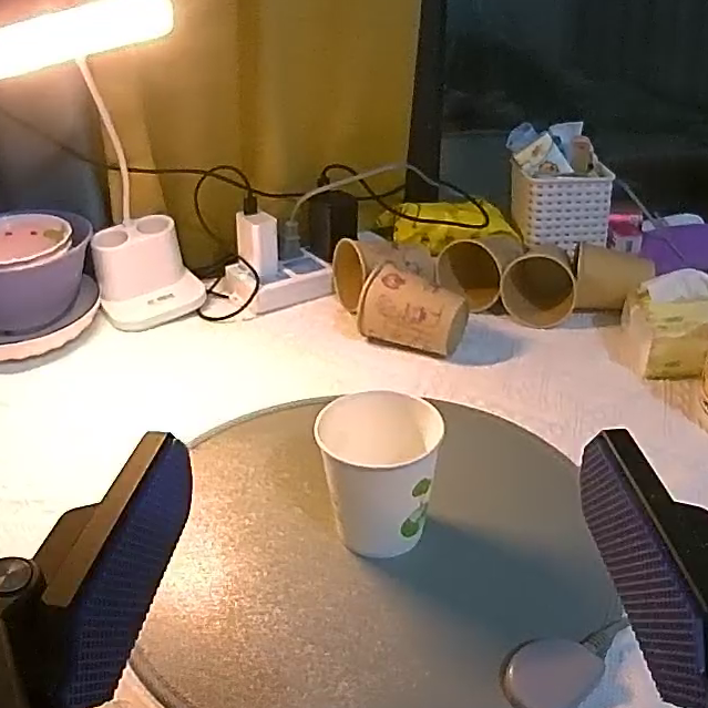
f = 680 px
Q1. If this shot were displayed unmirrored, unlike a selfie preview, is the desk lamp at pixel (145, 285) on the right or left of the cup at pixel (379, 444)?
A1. Left

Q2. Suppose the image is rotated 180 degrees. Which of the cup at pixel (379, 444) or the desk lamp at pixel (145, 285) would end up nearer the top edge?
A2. The cup

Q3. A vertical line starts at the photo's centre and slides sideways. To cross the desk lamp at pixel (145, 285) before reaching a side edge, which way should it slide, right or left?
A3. Left

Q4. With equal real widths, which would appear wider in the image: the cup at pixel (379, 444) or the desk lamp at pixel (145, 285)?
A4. The cup

